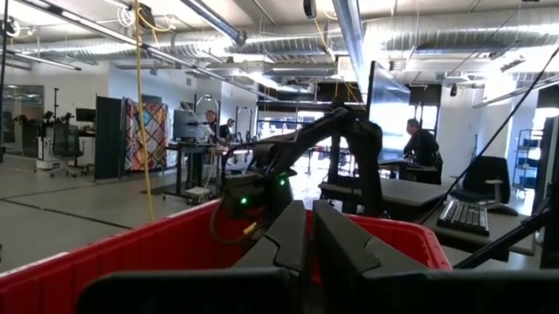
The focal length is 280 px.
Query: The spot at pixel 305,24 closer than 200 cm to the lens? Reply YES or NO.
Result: NO
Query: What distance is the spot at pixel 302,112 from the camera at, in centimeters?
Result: 545.4 cm, roughly.
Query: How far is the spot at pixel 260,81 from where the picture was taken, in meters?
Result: Somewhere near 5.542 m.
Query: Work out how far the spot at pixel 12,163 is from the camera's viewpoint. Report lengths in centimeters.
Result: The depth is 566.8 cm.
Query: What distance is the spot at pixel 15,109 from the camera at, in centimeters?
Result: Depth: 565.0 cm.
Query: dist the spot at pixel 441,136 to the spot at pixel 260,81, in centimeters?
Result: Around 364.3 cm, point to point.
